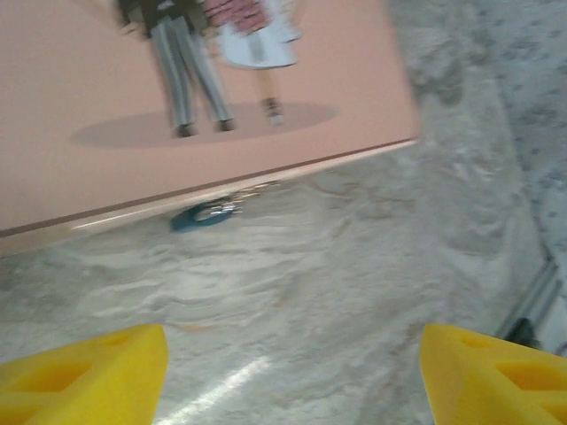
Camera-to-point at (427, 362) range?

roughly 8.9 centimeters

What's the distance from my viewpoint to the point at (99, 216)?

roughly 8.8 centimeters

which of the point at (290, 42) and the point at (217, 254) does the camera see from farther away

the point at (217, 254)

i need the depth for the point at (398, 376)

roughly 28.5 centimeters

